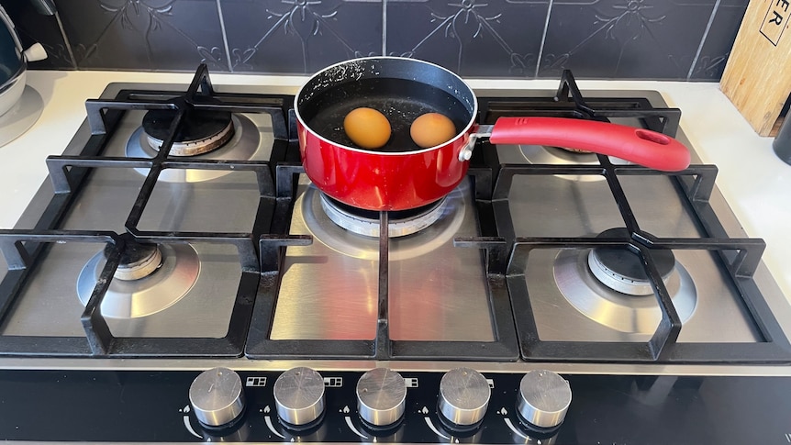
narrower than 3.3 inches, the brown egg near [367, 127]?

Yes

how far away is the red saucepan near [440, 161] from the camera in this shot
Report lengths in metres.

0.791 metres

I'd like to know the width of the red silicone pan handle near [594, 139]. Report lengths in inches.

1.0 inches

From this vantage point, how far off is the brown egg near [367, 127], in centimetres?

84.4 centimetres

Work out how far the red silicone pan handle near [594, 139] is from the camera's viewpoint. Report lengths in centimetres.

79.1 centimetres

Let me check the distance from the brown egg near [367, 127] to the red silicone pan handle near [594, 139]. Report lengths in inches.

8.1 inches

